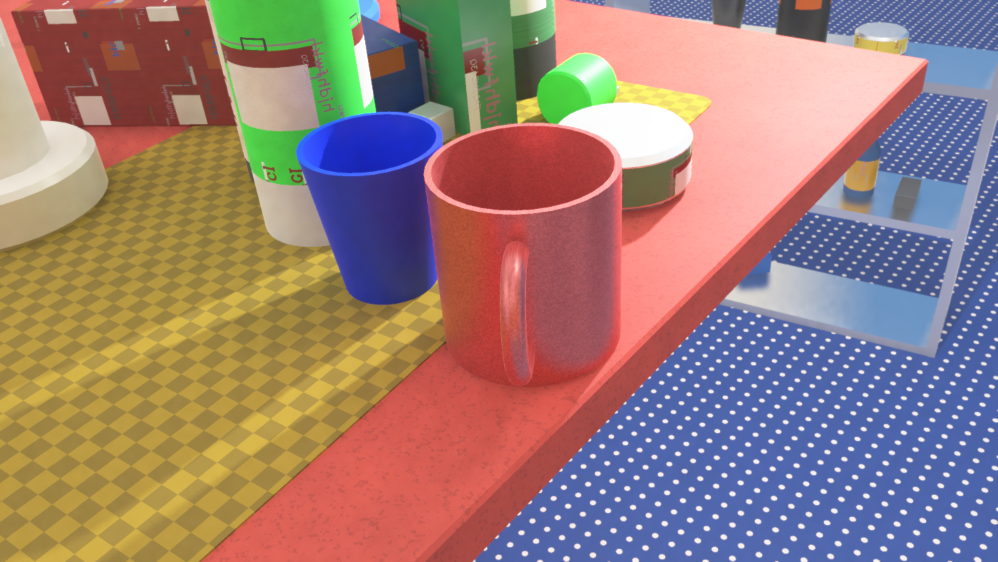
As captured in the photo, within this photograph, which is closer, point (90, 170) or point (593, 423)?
point (593, 423)

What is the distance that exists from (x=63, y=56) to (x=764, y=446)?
1.22m

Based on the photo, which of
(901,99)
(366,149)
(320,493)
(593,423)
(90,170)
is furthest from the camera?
(901,99)

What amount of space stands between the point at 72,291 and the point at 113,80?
231mm

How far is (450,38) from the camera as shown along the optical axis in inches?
23.24

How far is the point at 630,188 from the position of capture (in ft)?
1.68

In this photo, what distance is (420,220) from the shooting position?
441 millimetres

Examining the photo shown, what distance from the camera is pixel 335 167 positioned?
0.47 metres

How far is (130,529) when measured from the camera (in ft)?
1.15

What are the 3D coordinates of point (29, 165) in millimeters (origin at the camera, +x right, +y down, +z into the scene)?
(-288, -71, 552)

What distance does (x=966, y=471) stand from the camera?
142.4 centimetres

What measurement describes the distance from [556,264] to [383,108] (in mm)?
291

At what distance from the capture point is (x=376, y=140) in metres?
0.47

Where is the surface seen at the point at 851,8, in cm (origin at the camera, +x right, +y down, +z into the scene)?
(127.4, -98.6, 325.3)

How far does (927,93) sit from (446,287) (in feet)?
8.52

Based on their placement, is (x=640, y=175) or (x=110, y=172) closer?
(x=640, y=175)

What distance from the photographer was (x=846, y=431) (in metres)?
1.52

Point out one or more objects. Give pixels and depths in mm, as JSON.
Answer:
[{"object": "box", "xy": [125, 62], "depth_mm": 653}, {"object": "charger", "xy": [576, 87], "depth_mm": 598}]
